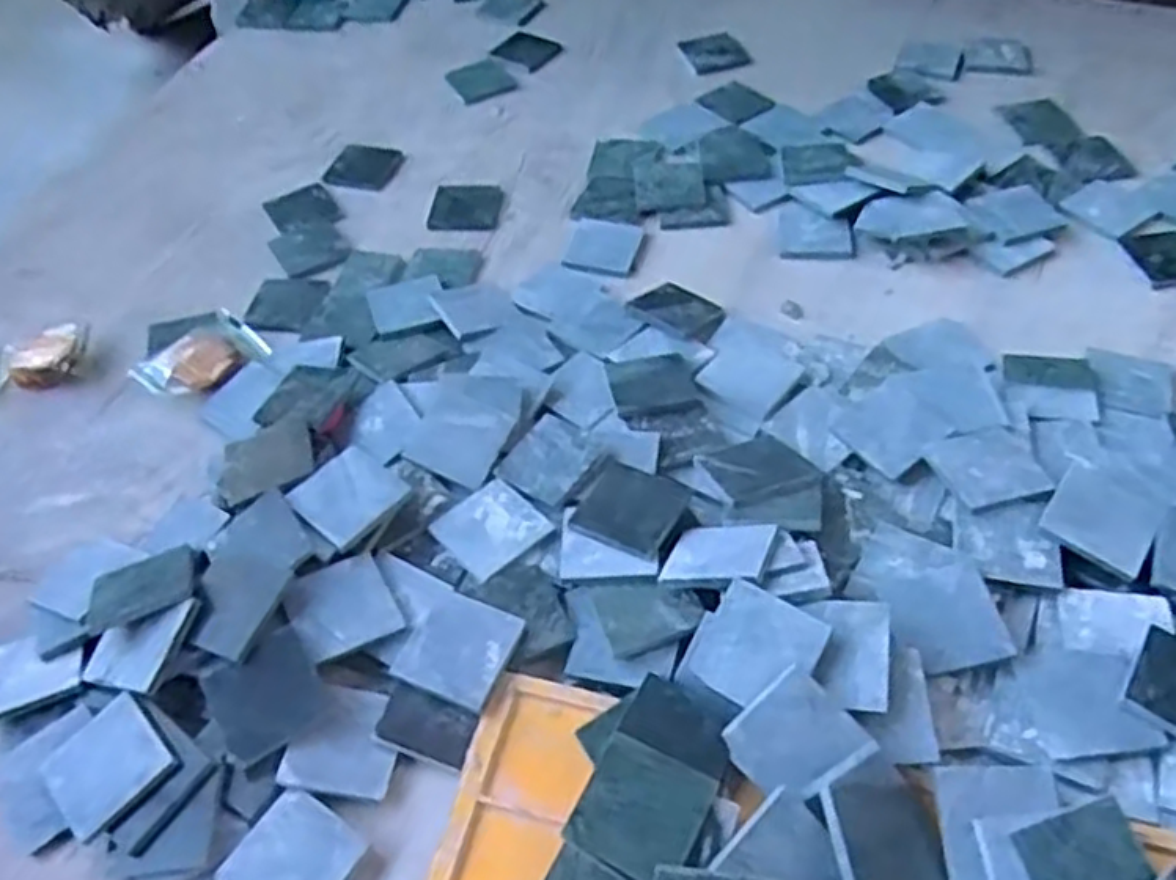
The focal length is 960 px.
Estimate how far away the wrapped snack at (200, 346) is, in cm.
63.7
